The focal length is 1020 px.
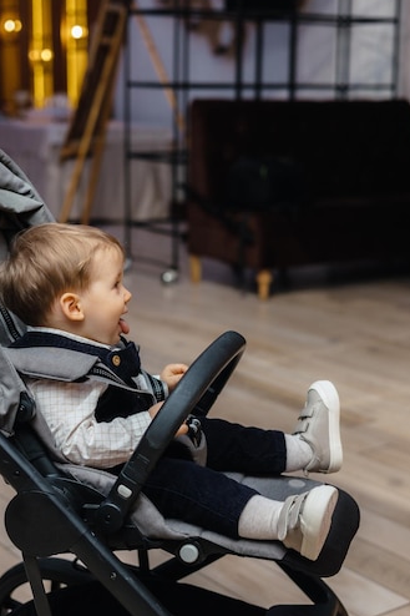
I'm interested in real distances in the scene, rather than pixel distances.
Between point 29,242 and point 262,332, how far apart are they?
8.76 feet

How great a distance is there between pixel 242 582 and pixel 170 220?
3.80 meters

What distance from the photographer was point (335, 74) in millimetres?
6222

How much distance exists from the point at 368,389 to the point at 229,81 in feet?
16.4

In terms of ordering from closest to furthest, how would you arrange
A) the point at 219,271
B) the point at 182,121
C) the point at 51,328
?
1. the point at 51,328
2. the point at 219,271
3. the point at 182,121

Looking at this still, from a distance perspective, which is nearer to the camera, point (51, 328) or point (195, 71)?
point (51, 328)

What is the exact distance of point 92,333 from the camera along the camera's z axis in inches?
57.8

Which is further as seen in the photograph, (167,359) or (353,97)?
(353,97)

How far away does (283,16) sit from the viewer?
18.9ft

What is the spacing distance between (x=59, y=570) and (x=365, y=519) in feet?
3.10

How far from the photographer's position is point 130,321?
428 centimetres

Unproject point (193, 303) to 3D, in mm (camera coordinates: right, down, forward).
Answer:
(-51, -20, 4625)

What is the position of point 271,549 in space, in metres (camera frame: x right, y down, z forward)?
(0.08, 0.30, 1.29)

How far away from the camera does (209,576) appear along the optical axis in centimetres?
206

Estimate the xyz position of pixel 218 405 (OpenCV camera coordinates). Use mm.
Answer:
(42, 299, 3118)

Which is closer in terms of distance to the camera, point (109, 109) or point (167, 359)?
point (167, 359)

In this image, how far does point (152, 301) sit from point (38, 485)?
345cm

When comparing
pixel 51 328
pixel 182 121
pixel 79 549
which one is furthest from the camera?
pixel 182 121

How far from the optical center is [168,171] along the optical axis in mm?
7140

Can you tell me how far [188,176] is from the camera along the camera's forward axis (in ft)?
16.7

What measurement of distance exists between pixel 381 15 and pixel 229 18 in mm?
899

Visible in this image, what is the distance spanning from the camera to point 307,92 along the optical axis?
6.63 meters

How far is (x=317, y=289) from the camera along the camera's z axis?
5027 millimetres
